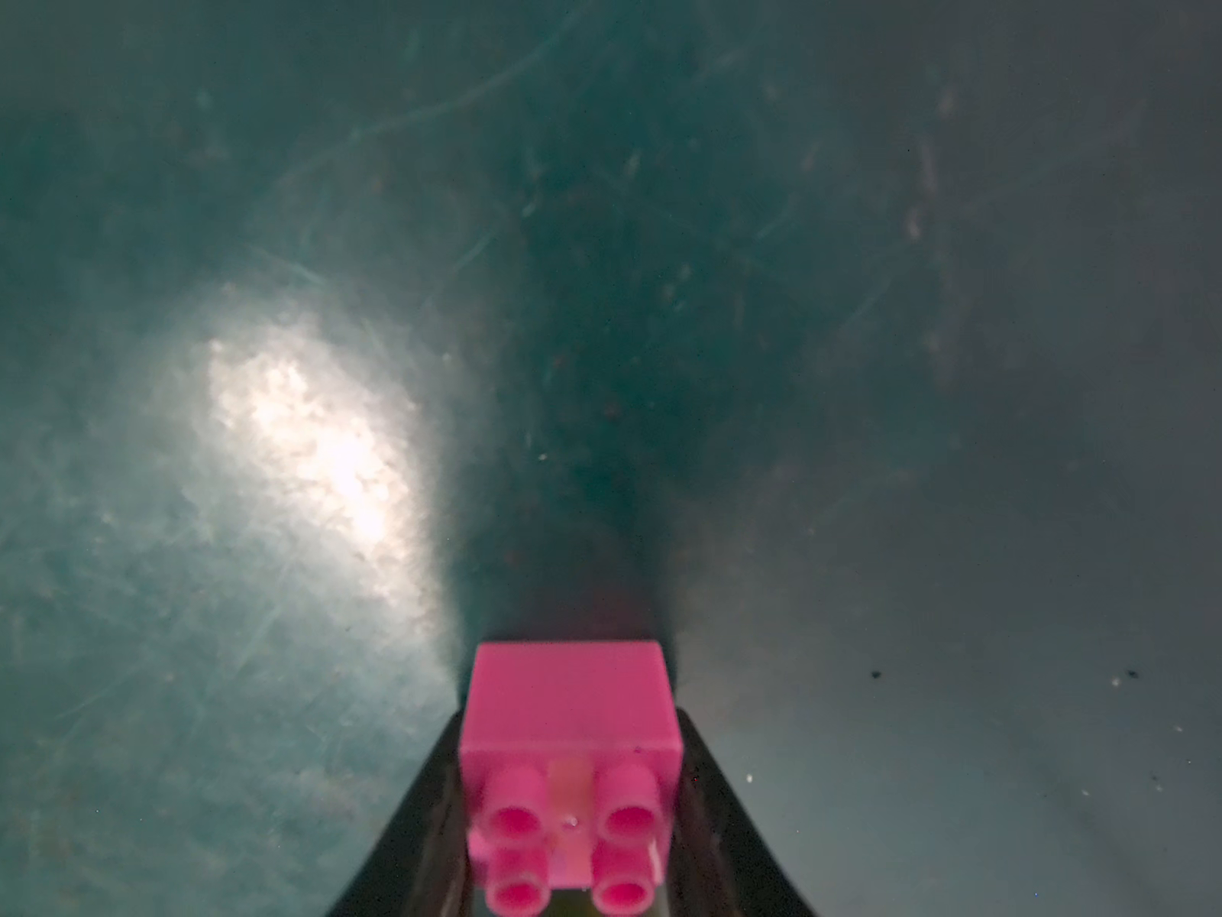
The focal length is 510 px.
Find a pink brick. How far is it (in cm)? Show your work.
Position in the image: (571, 733)
Edge pixels: (463, 780), (678, 778)
Apparent size = √((678 - 463)² + (780 - 778)²) = 215 px
Physical size ≈ 3.1 cm
Depth = focal length × physical size / apparent size = 510 × 3.1 / 215 = 7.4 cm
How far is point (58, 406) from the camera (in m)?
0.07
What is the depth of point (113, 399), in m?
0.07
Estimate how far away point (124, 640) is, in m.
0.09
